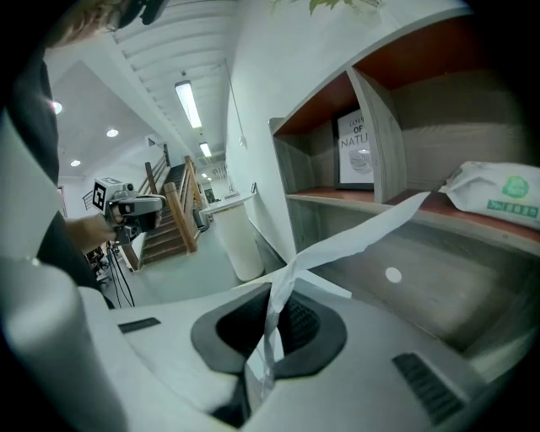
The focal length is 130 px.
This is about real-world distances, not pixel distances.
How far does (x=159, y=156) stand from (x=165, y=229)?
11.913 feet

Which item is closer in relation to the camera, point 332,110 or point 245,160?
point 332,110

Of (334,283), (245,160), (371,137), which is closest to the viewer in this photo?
(371,137)

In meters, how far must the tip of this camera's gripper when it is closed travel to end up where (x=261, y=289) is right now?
0.016

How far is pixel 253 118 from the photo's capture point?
0.813 meters

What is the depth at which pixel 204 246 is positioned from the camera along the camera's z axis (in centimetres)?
228.1

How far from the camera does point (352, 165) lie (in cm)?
25.7

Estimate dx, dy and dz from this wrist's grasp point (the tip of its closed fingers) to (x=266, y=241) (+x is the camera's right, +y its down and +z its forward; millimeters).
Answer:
(-66, 285, 1693)

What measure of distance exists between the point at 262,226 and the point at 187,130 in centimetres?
291.7

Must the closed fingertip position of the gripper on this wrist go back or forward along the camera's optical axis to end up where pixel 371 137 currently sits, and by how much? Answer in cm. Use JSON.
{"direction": "forward", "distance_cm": 2.3}

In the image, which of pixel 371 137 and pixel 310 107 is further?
pixel 310 107

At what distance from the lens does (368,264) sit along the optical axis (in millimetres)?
323

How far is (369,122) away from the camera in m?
0.123

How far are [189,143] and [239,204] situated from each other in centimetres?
339.5

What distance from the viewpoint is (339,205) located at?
22.7 centimetres

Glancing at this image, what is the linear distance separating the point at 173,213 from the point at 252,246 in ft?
5.710

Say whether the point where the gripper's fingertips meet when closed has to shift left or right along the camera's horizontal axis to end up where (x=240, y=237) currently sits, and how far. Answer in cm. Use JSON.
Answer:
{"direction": "left", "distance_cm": 24.8}

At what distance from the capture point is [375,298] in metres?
0.300

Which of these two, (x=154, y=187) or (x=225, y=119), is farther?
(x=154, y=187)

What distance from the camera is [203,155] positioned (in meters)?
3.390

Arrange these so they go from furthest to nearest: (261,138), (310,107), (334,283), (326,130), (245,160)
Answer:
1. (245,160)
2. (261,138)
3. (334,283)
4. (326,130)
5. (310,107)

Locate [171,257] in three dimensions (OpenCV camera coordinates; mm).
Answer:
(-1938, 771, 2051)

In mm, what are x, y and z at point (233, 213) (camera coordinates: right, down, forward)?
(-294, -33, 962)

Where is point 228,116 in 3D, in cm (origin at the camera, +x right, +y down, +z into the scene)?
(-69.5, -163.7, 168.0)

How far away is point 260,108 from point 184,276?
2.042m

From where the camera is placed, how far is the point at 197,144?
311.5 cm

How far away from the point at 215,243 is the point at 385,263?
2.514m
